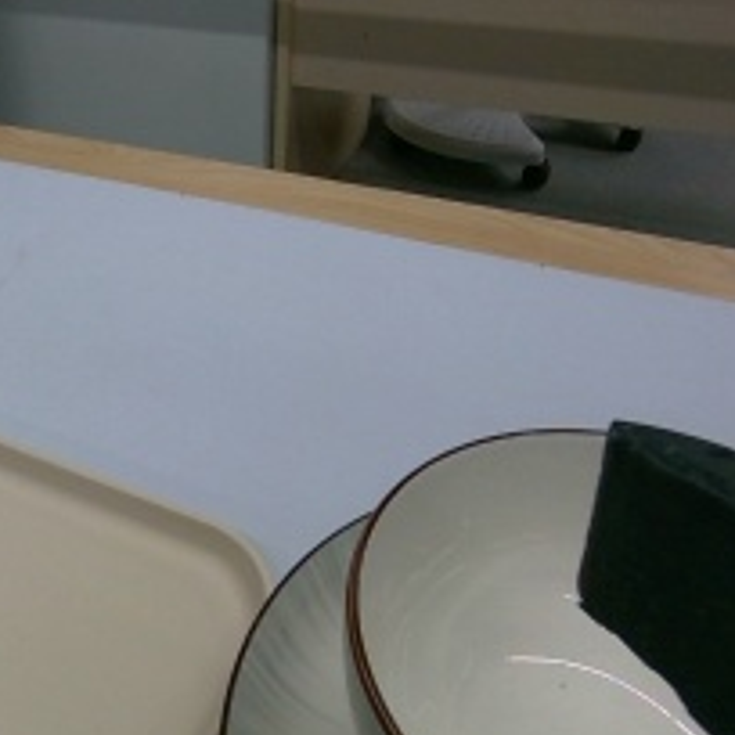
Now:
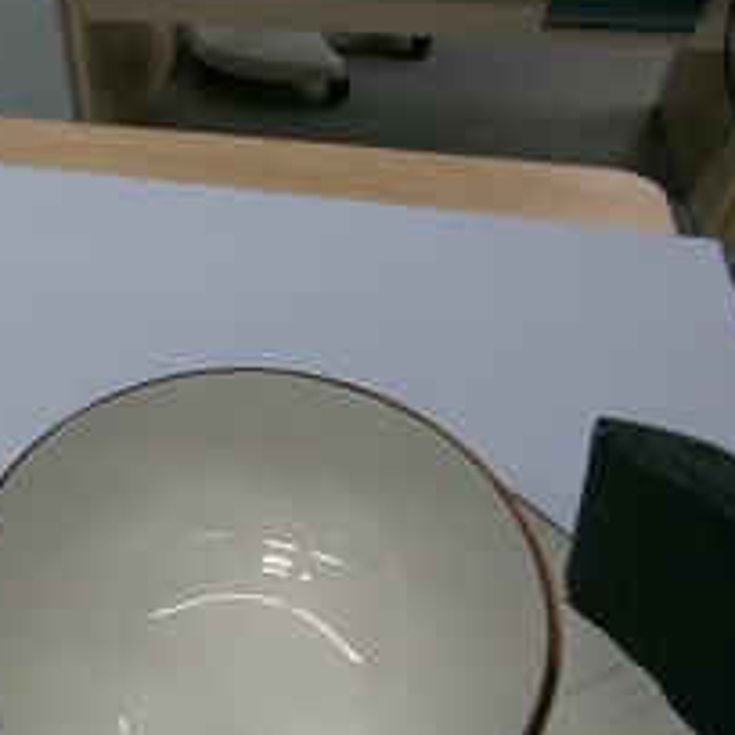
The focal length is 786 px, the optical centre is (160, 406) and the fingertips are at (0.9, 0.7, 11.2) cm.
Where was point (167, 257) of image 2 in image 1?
[440, 317]
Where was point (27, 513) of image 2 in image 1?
[400, 536]
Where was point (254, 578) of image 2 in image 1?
[579, 647]
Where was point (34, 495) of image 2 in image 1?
[410, 519]
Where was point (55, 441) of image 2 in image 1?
[434, 471]
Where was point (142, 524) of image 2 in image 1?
[479, 570]
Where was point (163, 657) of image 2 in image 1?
[487, 710]
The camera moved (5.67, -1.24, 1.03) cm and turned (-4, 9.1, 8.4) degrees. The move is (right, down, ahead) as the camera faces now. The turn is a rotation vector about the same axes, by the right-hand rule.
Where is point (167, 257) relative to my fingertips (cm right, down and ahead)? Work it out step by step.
Match in image 1: (440, 317)
Lens distortion: small
Without the rotation = (440, 317) rotated by (4, -9.1, -8.4) degrees = (289, 236)
Disparity in x = 289 - 167 = 122 px
Pixels from centre = 289 - 160 = 129 px
Depth = (focal length * move right - pixels from centre * move ahead) / disparity = (786 * 5.67 - 129 * 1.03) / 122 = (4456.62 - 132.87) / 122 = 4323.75 / 122 = 35.4 cm
Right of the camera = (x - centre x) * depth / focal length = (167 - 160) * 35.4 / 786 = 0.3 cm
Down from the camera = (y - centre y) * depth / focal length = (257 - 406) * 35.4 / 786 = -6.7 cm
From the fingertips = (right, down, depth) - fingertips = (0.3, -6.7, 35.4) - (0.9, 0.7, 11.2) = (-0.6, -7.4, 24.2) cm
Between the fingers? no
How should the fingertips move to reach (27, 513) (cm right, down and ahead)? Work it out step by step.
Match in image 1: (400, 536)
Lens distortion: small
Without the rotation = (400, 536) rotated by (4, -9.1, -8.4) degrees = (279, 451)
Disparity in x = 279 - 27 = 252 px
Pixels from centre = 279 - 160 = 119 px
Depth = (focal length * move right - pixels from centre * move ahead) / disparity = (786 * 5.67 - 119 * 1.03) / 252 = (4456.62 - 122.57) / 252 = 4334.05 / 252 = 17.2 cm
Right of the camera = (x - centre x) * depth / focal length = (27 - 160) * 17.2 / 786 = -2.9 cm
Down from the camera = (y - centre y) * depth / focal length = (513 - 406) * 17.2 / 786 = 2.3 cm
From the fingertips = (right, down, depth) - fingertips = (-2.9, 2.3, 17.2) - (0.9, 0.7, 11.2) = (-3.8, 1.6, 6.0) cm
Between the fingers? no
